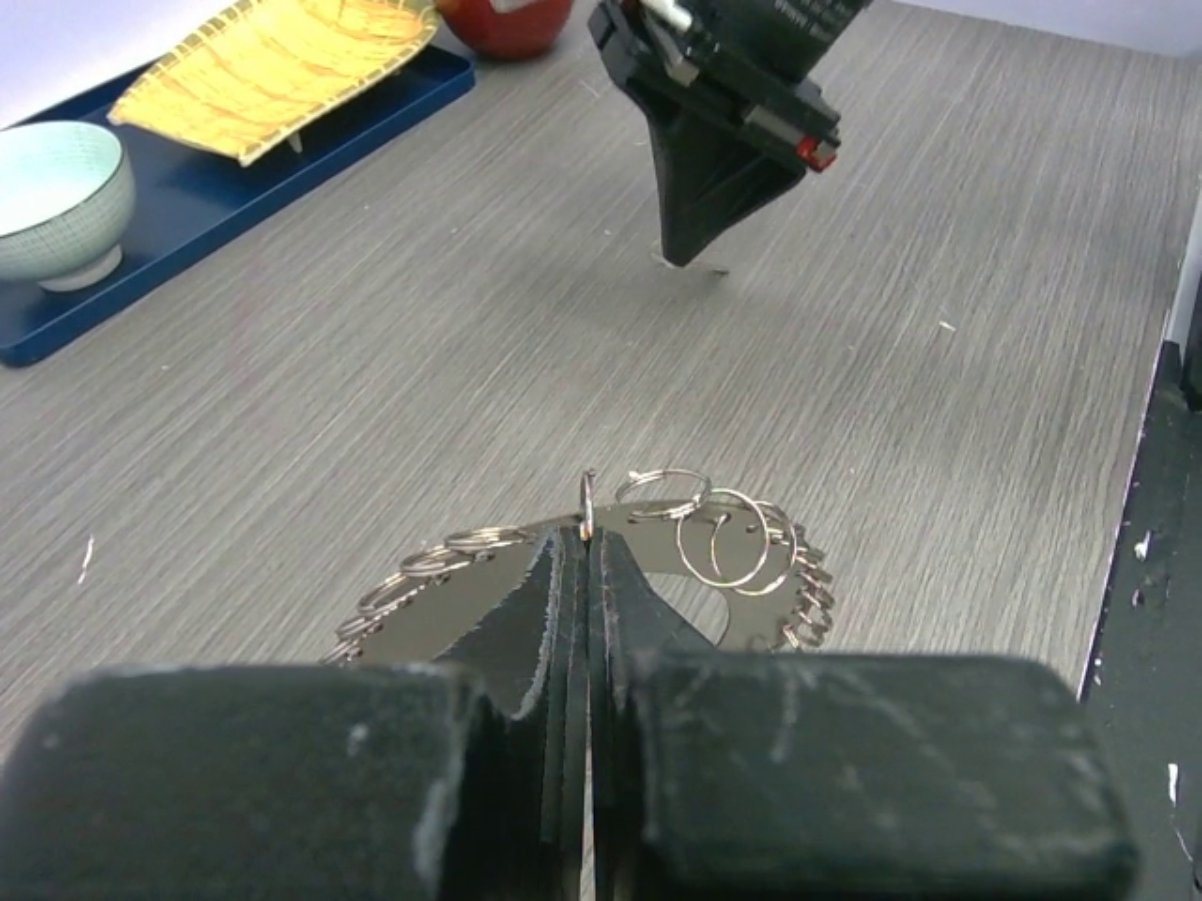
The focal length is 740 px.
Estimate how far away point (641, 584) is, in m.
0.111
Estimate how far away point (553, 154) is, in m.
0.480
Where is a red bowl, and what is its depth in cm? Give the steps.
Pixel: (523, 32)
Endpoints: (451, 30), (560, 30)
Apparent span = 560 - 451 = 109 px
True span ≈ 7.9 cm
Depth = focal length * true span / apparent span = 740 * 7.9 / 109 = 53.6 cm
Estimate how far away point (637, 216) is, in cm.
43.9
